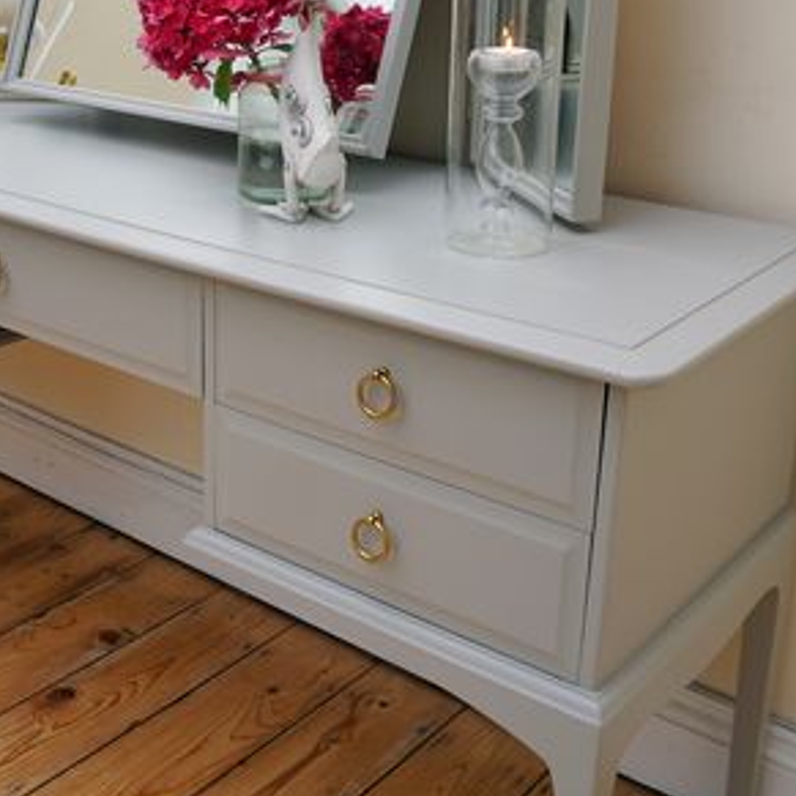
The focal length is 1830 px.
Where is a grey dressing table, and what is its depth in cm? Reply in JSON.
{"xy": [337, 406], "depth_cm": 202.4}
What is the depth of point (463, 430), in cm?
192.5
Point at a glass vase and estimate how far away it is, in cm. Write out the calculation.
Pixel: (263, 143)
Edge pixels: (250, 75), (277, 201)
Apparent size = sqrt((277 - 250)**2 + (201 - 75)**2) = 129 px
Physical size ~ 16.0 cm
Distance = focal length * physical size / apparent size = 1830 * 16.0 / 129 = 227.0 cm
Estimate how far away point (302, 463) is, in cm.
208.1
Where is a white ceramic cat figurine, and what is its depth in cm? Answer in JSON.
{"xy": [310, 121], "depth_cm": 218.7}
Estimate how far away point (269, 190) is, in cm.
228.8
